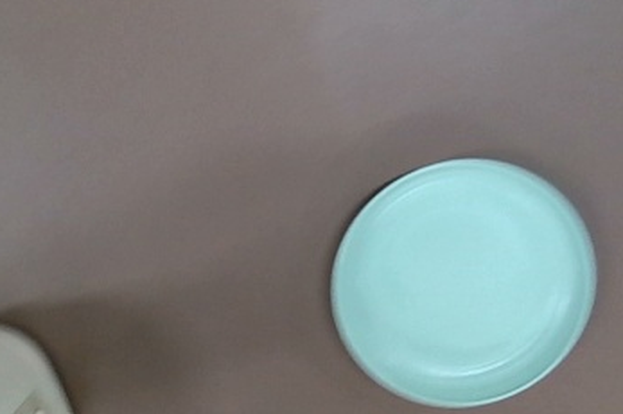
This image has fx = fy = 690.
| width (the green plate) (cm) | 20.2 |
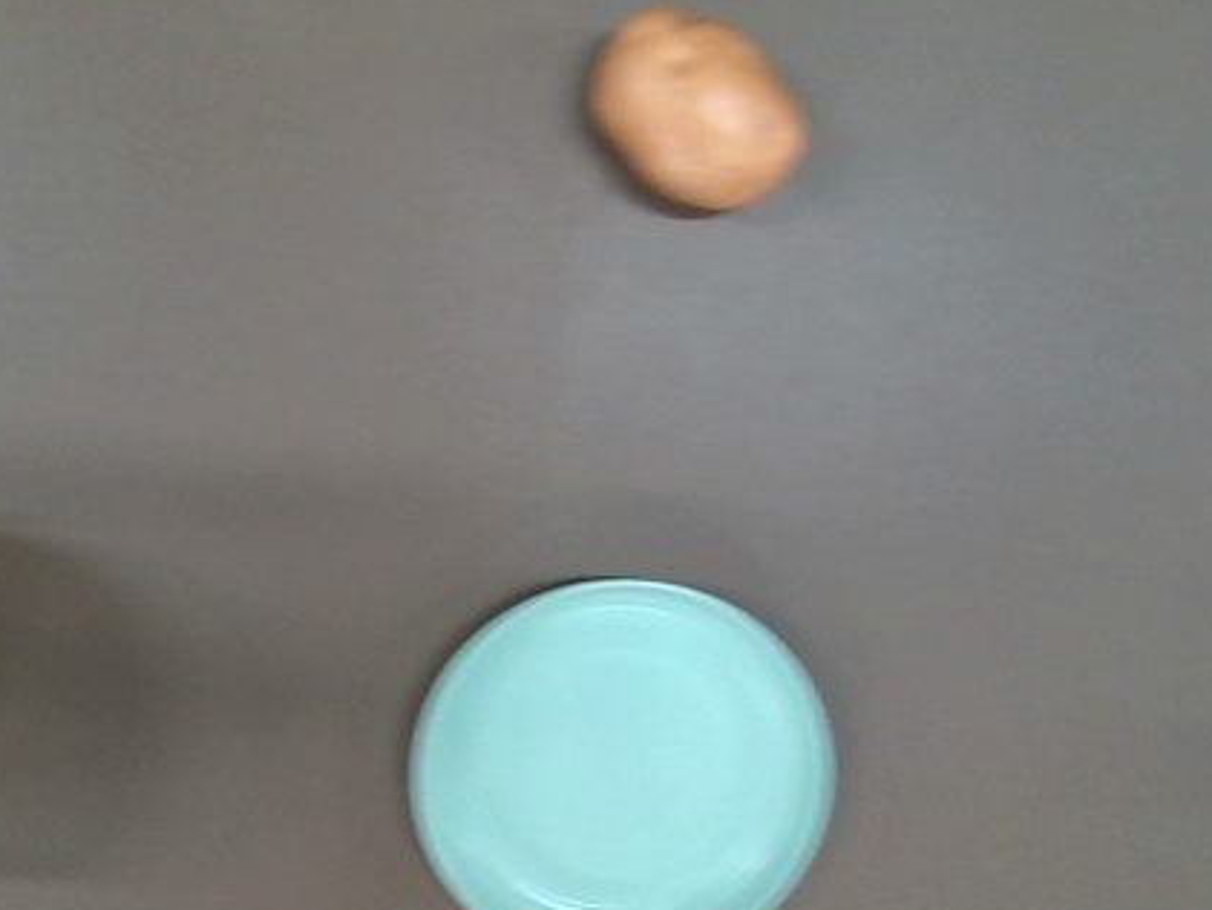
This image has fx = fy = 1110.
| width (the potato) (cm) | 7.0 |
